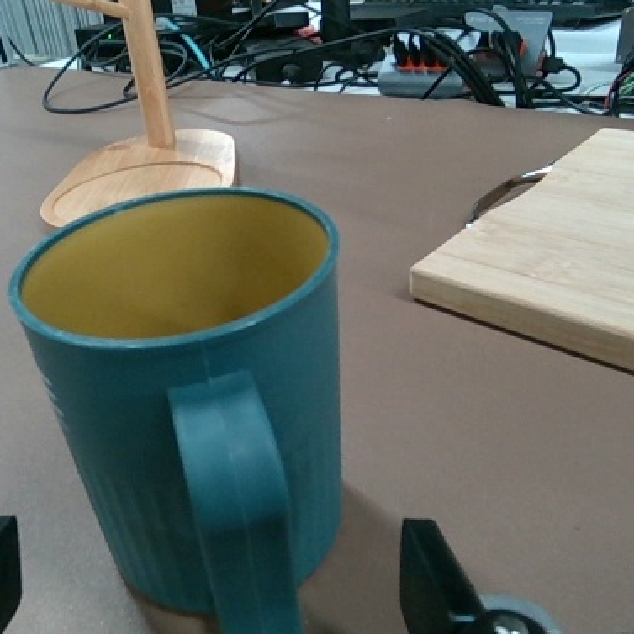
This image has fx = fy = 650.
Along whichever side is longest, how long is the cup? 4.7 in.
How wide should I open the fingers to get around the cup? 2.7 in.
